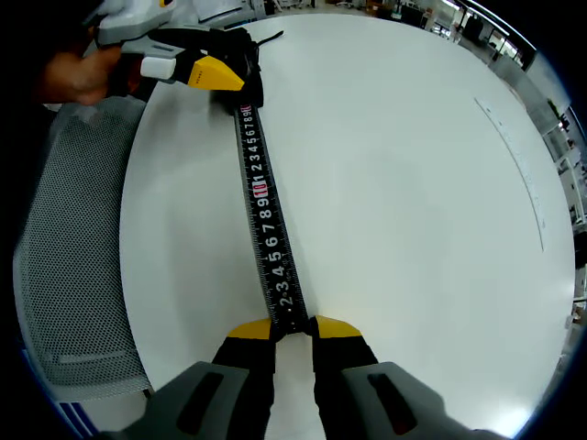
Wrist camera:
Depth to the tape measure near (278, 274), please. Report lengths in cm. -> 11.7cm
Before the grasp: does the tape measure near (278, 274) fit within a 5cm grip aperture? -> Yes
